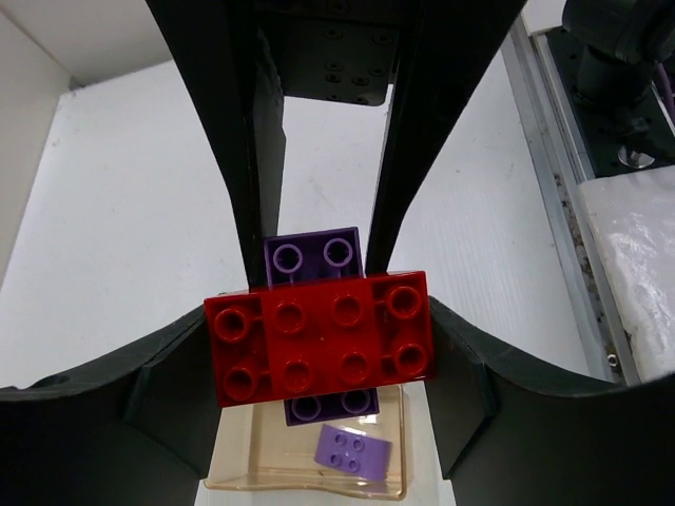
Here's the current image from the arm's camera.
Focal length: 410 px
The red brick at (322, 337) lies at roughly 11.6cm from the camera.
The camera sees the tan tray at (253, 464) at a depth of 37.9cm.
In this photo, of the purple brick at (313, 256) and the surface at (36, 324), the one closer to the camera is the purple brick at (313, 256).
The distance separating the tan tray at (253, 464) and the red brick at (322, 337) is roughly 32.1cm.
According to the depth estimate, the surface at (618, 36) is 31.6cm from the camera.
